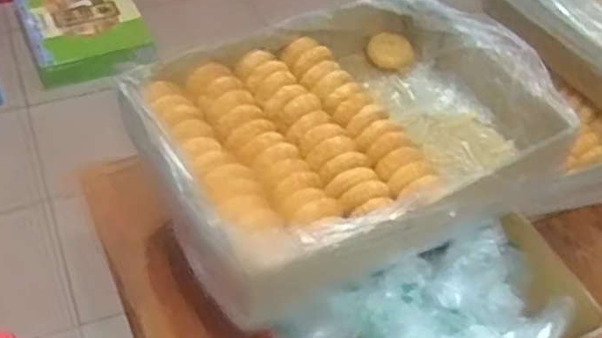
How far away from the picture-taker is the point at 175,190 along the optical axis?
721mm

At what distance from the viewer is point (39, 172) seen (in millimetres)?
1992

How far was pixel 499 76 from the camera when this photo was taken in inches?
34.85

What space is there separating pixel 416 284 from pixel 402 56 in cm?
38.6

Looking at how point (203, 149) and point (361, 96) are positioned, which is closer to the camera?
point (203, 149)

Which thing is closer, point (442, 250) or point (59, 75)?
point (442, 250)

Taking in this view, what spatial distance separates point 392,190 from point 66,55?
1828mm

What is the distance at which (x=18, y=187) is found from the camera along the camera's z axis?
198.8cm

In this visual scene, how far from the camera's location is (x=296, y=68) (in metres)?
0.91

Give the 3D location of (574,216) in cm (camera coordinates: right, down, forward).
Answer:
(39.1, 6.8, 97.7)

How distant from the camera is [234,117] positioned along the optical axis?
2.761ft

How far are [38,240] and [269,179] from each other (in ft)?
4.18

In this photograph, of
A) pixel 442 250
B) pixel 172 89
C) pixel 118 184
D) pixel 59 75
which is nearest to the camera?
pixel 442 250

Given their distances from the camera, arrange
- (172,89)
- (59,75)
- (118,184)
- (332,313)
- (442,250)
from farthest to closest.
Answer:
(59,75) → (118,184) → (172,89) → (442,250) → (332,313)

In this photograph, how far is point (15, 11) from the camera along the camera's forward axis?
2.38 meters

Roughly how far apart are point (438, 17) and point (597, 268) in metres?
0.40

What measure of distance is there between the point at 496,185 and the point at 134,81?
43.7 cm

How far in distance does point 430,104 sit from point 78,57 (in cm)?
169.7

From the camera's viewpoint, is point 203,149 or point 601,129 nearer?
point 203,149

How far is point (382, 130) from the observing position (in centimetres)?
83.2

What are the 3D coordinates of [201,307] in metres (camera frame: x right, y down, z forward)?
(-0.120, 0.168, 0.843)

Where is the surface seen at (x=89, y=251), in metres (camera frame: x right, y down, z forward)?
(-0.560, 0.220, 1.874)

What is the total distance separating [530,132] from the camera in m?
0.87
